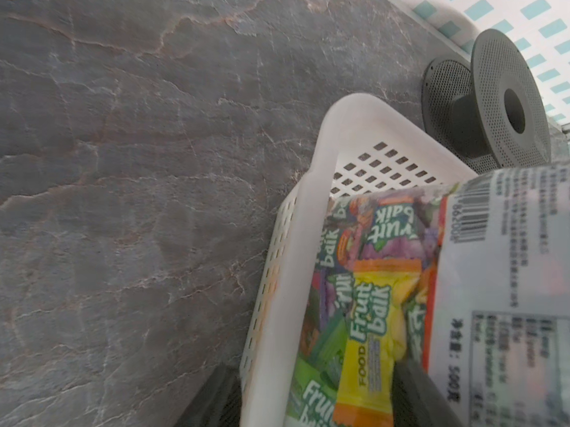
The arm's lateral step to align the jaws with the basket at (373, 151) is 3.9 centimeters to the right.
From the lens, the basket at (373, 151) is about 21.5 centimeters away.
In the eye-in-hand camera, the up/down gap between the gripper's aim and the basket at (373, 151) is 1.2 centimeters up.
